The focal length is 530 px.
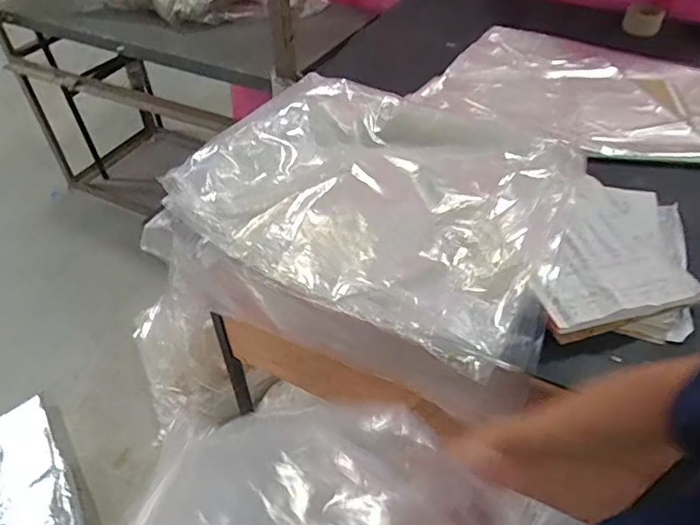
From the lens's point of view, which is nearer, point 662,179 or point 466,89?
point 662,179

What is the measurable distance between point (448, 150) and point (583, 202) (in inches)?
9.84

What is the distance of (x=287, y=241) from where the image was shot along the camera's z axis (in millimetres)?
810

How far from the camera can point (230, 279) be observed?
79.9cm

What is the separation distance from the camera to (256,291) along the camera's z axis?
79.1 centimetres

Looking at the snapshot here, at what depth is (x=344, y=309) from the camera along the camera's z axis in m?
0.729

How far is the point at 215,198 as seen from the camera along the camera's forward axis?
827 mm

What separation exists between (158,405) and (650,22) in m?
1.699

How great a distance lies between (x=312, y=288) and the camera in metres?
0.757

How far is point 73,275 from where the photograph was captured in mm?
1904

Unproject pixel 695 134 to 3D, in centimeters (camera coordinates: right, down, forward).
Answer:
(67.6, -25.1, 104.4)

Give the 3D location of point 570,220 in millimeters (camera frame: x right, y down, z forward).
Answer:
(331, -63, 800)

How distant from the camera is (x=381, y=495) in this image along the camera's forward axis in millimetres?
465

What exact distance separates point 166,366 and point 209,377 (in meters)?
0.123

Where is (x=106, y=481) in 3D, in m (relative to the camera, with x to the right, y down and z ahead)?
(-0.667, 0.598, 1.450)

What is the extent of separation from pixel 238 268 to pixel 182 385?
2.602 feet

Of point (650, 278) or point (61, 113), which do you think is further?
point (61, 113)

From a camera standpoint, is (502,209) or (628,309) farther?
(502,209)

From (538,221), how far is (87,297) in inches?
62.95

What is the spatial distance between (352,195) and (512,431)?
18.83 inches

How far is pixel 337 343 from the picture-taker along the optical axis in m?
0.785

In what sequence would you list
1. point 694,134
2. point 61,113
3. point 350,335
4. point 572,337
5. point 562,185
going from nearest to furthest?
point 572,337
point 350,335
point 562,185
point 694,134
point 61,113

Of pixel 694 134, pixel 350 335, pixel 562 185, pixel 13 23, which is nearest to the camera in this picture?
pixel 350 335
